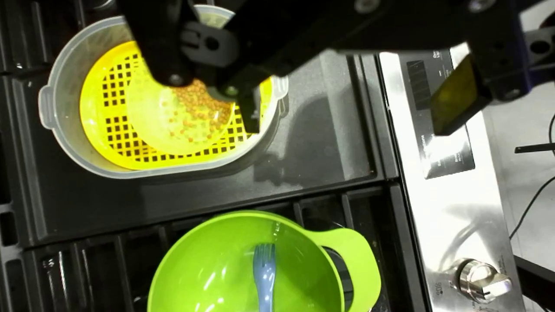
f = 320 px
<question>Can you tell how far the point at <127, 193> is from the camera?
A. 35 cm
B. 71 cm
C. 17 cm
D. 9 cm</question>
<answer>A</answer>
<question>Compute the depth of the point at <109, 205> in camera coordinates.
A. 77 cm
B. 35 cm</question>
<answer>B</answer>
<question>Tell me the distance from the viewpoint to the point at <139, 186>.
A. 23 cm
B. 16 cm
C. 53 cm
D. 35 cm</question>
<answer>D</answer>
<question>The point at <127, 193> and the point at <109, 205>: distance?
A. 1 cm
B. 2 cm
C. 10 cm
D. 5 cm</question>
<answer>B</answer>
